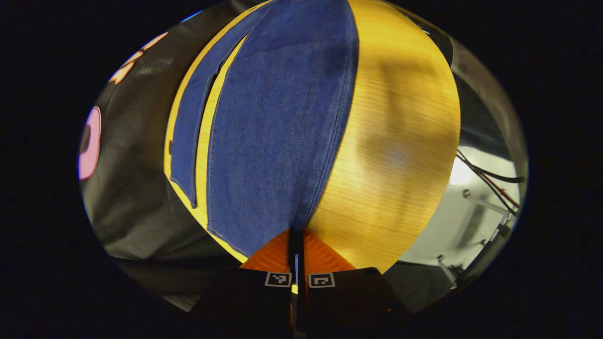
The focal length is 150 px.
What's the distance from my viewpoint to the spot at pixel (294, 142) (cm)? Approximately 14 centimetres.
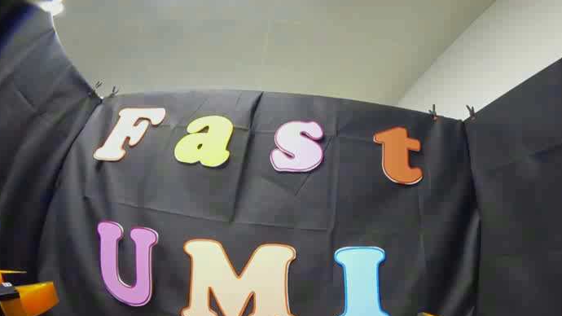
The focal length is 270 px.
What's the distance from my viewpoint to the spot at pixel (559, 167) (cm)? Approximately 44 centimetres.
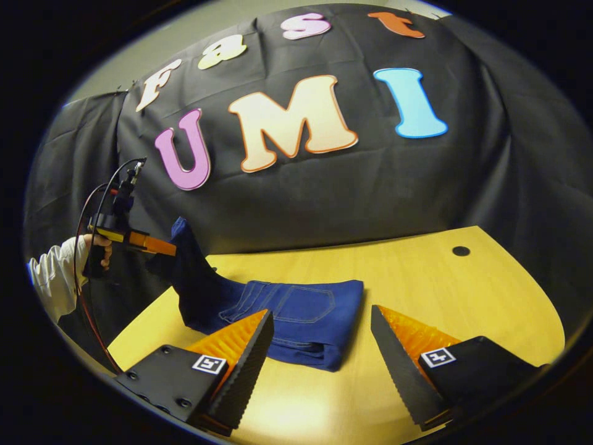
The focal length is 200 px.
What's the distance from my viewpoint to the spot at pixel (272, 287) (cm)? Approximately 45 centimetres.
